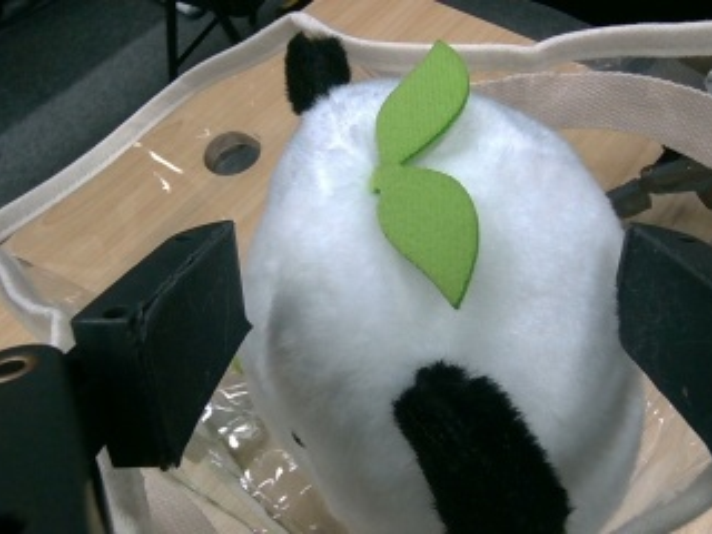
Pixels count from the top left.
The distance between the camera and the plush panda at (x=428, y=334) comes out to 0.086m.
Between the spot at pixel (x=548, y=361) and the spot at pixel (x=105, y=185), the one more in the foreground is the spot at pixel (x=548, y=361).
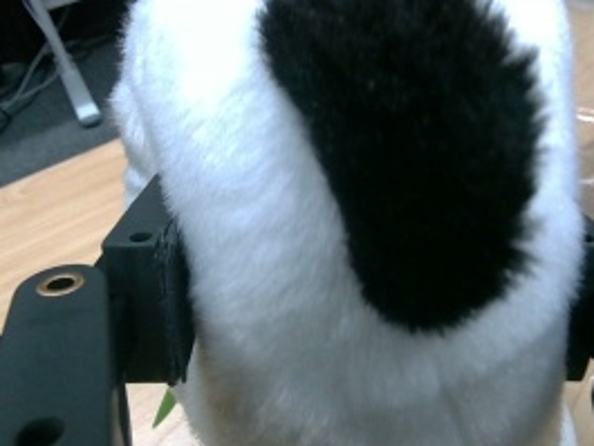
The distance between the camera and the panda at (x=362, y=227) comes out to 0.072m.
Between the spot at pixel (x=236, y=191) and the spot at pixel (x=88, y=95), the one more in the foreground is the spot at pixel (x=236, y=191).
